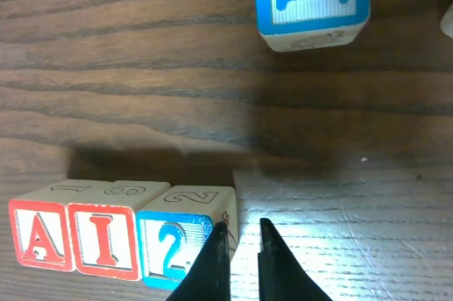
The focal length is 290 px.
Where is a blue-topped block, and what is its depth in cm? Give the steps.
Location: (313, 17)
Edges: (258, 18), (368, 18)
Size in pixels = 368 - 258 = 110 px
Actual size: about 2.9 cm
Depth = focal length * actual size / size in pixels = 290 * 2.9 / 110 = 7.6 cm
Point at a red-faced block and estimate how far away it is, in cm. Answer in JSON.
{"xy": [38, 208], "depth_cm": 11.2}
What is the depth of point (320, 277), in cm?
12.0
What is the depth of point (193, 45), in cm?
11.7
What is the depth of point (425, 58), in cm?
9.8
